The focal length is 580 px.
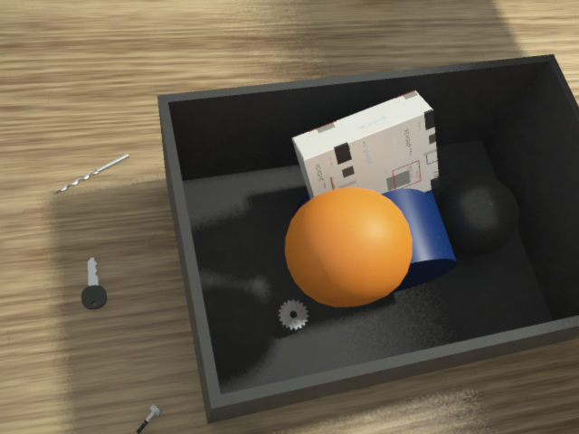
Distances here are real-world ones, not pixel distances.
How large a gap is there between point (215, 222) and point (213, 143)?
7.0 centimetres

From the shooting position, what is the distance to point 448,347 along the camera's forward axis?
1.121 ft

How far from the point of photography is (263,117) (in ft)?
1.392

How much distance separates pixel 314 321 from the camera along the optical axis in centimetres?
45.6

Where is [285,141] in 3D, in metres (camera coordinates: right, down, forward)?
(-0.003, -0.060, 0.465)

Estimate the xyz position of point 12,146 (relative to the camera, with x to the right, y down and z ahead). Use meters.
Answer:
(-0.229, -0.059, 0.480)

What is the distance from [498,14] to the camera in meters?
0.621

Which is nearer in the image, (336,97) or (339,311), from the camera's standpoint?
(336,97)

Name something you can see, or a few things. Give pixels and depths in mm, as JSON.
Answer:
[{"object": "box", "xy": [373, 149], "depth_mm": 371}, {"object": "bolt", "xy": [149, 417], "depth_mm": 408}, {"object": "key", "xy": [93, 288], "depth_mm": 441}]

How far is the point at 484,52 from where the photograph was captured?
0.597 meters

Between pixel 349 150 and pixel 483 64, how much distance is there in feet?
0.472

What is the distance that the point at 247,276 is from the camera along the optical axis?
0.463 metres

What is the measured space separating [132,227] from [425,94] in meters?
0.253

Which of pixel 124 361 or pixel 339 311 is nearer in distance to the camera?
pixel 124 361

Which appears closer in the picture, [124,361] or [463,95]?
[124,361]

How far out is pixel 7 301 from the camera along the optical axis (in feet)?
1.415

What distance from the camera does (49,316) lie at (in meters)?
0.431

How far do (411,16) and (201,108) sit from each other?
1.010ft
